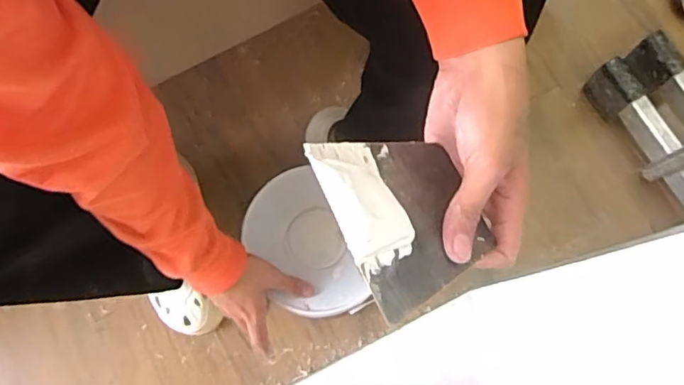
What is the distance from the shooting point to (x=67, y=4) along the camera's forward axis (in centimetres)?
32.0

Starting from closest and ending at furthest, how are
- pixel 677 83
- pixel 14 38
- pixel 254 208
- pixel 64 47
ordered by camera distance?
pixel 14 38 < pixel 64 47 < pixel 254 208 < pixel 677 83

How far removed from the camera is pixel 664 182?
0.818 meters

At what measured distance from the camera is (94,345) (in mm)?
811

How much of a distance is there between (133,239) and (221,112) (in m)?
0.437

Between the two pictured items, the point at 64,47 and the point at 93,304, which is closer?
the point at 64,47

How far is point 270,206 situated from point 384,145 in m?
0.329

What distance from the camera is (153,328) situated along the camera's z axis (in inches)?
32.02

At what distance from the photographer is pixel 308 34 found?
0.923 meters

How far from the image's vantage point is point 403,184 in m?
0.333

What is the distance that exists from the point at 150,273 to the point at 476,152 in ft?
1.700

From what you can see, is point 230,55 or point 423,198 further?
point 230,55

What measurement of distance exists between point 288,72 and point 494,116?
654 millimetres

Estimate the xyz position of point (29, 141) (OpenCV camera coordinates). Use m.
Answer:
(-0.188, -0.031, 0.333)

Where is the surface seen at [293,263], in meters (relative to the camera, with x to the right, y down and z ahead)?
(-0.055, 0.081, 0.627)

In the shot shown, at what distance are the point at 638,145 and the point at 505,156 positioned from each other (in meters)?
0.608

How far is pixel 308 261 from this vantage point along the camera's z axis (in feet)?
2.069

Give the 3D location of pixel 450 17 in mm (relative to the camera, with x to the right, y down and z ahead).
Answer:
(64, -103, 327)

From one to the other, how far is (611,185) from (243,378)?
2.038 ft

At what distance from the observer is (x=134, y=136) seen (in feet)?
1.247

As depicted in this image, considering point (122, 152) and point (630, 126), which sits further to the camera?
point (630, 126)

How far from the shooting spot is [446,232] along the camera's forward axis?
32.5cm

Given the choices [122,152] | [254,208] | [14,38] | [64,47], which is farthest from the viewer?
[254,208]
